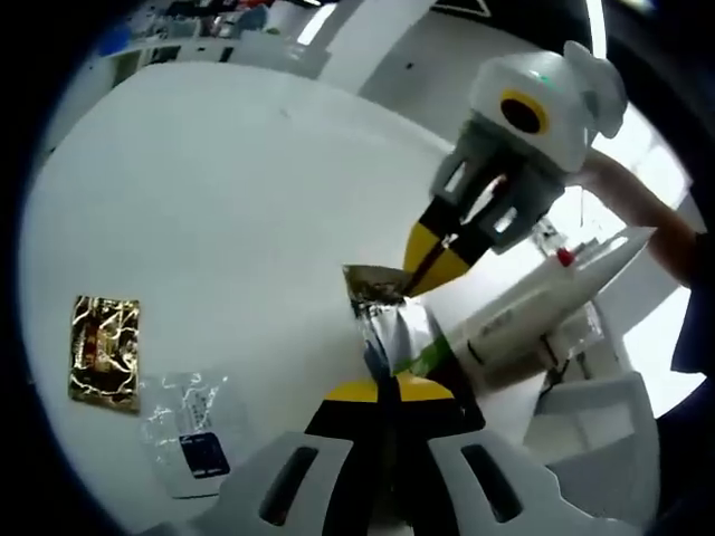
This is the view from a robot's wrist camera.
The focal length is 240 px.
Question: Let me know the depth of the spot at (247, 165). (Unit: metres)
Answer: Roughly 0.197 metres from the viewpoint.

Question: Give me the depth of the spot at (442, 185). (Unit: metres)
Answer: The spot at (442, 185) sits about 0.142 metres away.

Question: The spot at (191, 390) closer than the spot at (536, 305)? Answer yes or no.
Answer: Yes.

